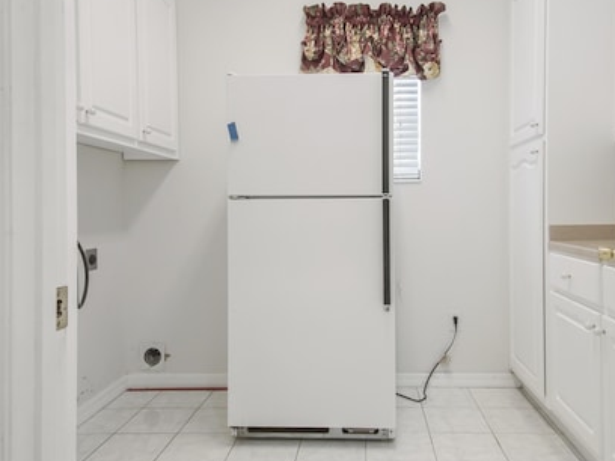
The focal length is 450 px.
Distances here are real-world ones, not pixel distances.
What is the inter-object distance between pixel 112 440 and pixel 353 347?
121cm

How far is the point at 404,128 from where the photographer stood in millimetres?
2659

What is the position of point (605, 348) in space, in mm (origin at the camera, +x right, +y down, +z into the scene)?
(1052, 419, 1491)

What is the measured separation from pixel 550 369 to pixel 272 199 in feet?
4.89

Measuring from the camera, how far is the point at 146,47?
7.84ft

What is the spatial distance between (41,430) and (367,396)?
1.62 metres

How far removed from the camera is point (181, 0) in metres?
2.76

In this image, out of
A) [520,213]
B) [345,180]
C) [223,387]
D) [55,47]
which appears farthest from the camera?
[223,387]

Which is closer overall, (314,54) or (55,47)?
(55,47)

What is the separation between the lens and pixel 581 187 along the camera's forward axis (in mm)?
1993

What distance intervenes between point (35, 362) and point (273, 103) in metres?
1.63

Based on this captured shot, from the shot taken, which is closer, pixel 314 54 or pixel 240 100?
pixel 240 100

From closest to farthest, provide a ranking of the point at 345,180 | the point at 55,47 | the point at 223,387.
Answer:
1. the point at 55,47
2. the point at 345,180
3. the point at 223,387

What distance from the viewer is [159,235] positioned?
9.30 feet

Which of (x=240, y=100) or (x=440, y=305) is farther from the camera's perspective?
(x=440, y=305)

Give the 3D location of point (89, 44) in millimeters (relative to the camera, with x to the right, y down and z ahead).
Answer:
(-852, -739, 1883)

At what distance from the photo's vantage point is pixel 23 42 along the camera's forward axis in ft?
1.81

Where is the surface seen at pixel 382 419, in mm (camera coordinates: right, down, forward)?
(338, 843, 1998)

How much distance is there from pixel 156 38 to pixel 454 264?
209 centimetres

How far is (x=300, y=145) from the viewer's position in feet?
6.62

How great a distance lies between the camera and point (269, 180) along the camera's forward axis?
6.71 ft

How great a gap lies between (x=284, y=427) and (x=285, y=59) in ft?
6.59

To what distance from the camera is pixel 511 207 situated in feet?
8.21
